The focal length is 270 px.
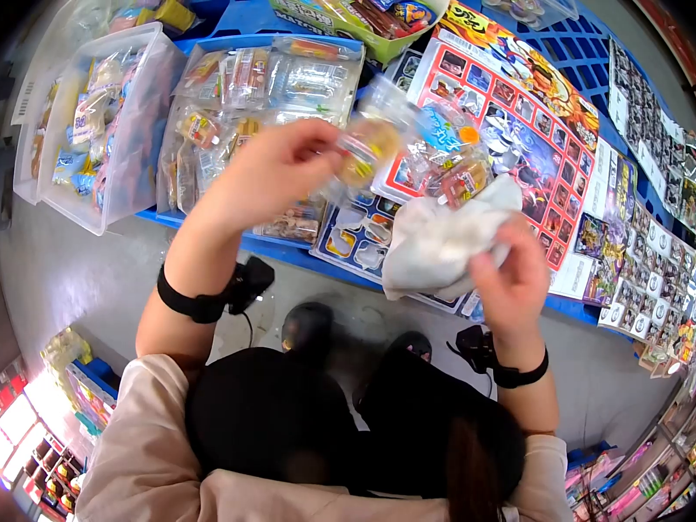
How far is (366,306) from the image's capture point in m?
0.561

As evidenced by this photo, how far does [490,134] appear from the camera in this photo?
0.288 metres

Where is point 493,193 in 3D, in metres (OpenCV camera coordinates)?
(0.187, -0.088, 0.301)

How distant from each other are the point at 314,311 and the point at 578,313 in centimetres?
57.4

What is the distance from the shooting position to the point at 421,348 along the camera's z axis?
520 mm

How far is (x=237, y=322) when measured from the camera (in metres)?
0.614

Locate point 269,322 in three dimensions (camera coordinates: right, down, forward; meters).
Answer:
(-0.181, 0.140, 0.584)

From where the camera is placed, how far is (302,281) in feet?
1.788

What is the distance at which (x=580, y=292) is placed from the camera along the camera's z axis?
391 mm

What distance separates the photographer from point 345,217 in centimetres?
36.3

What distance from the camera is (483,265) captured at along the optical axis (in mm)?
173

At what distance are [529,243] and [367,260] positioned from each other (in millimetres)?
242

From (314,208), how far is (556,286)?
459 millimetres

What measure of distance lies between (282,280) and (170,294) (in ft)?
1.198

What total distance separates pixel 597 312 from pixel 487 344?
1.500ft

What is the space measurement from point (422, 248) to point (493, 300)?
0.250ft

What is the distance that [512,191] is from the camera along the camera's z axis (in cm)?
29.6

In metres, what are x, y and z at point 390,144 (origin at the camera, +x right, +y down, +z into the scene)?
(0.032, -0.091, 0.192)
